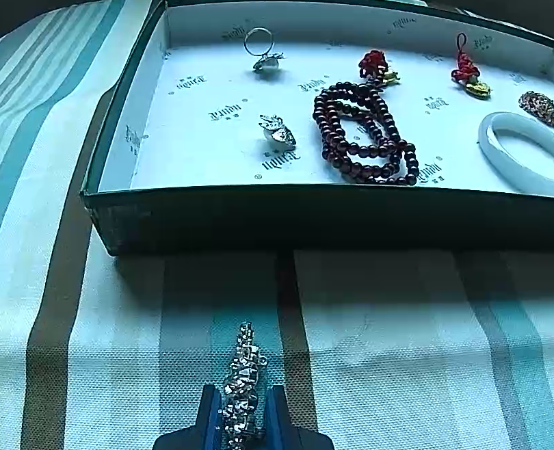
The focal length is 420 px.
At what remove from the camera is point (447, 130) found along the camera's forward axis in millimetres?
226

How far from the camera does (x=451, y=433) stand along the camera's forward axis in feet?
0.383

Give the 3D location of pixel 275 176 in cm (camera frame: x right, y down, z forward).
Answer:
(0.0, -2.2, 18.9)

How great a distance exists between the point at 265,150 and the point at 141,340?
0.108 m

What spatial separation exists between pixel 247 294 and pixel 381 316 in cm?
4.8

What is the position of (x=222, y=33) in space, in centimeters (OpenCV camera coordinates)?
(-3.7, -14.2, 28.8)

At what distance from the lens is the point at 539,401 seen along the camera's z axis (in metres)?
0.124

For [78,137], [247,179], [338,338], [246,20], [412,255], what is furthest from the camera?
[246,20]

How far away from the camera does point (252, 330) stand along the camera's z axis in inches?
5.44

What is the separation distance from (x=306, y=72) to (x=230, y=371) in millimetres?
198

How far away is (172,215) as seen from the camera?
0.141 meters

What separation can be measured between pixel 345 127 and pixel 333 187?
93 mm

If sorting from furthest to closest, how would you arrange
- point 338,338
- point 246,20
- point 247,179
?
point 246,20 > point 247,179 > point 338,338

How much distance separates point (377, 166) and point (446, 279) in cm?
5.7

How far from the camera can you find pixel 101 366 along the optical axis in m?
0.127

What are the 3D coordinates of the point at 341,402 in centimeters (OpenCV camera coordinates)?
(2.1, 5.5, 12.3)

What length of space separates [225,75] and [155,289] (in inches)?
6.18

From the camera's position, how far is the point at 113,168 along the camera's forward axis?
164mm

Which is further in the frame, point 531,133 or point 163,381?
point 531,133

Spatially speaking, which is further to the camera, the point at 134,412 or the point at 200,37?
the point at 200,37

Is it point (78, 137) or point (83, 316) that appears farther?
point (78, 137)

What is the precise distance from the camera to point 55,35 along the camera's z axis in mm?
367

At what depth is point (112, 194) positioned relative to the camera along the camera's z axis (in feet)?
0.433
